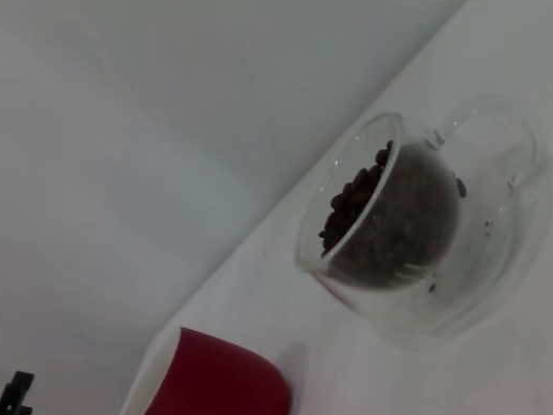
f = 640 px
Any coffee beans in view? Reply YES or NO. YES
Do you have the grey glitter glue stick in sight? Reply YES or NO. NO
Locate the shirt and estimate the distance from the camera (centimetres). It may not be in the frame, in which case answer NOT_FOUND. NOT_FOUND
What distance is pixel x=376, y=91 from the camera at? ~62.4 cm
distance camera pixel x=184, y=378 ~39.4 cm
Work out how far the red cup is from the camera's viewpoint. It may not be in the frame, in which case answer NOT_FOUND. ~39.7 cm
